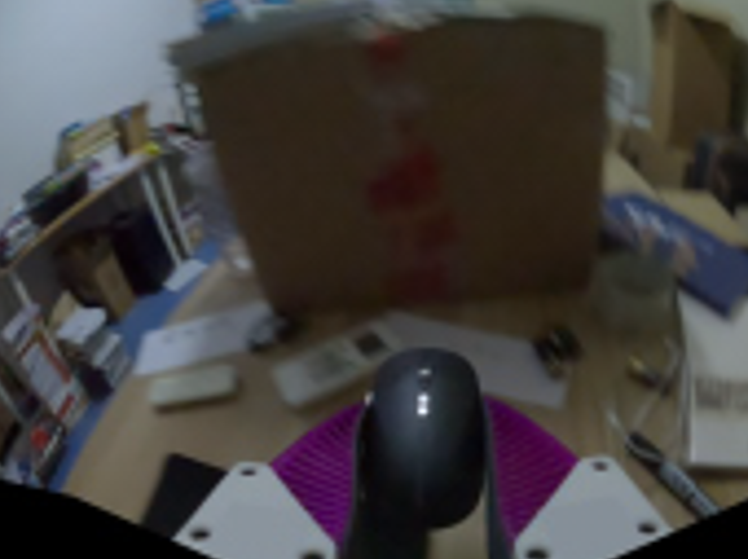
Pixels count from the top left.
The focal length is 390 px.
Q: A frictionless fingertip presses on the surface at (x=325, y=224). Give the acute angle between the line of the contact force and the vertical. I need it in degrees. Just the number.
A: 88
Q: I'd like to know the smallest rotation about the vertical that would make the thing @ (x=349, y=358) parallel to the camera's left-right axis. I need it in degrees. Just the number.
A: 26
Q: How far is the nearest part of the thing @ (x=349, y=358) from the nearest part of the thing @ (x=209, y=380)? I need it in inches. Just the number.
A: 1.8
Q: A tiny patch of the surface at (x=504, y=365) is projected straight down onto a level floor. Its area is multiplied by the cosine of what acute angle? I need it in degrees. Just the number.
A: 1
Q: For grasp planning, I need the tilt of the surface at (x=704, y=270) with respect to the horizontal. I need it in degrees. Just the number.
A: 6
